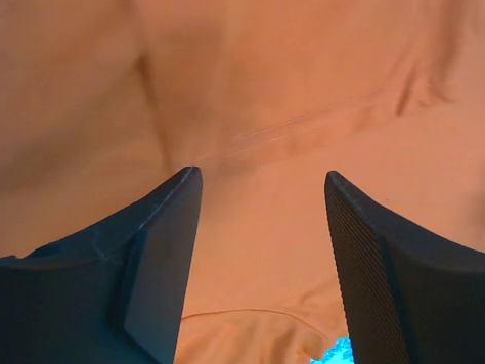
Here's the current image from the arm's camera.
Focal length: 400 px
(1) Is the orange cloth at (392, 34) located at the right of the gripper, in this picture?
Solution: yes
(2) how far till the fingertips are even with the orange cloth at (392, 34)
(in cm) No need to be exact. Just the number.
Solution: 8
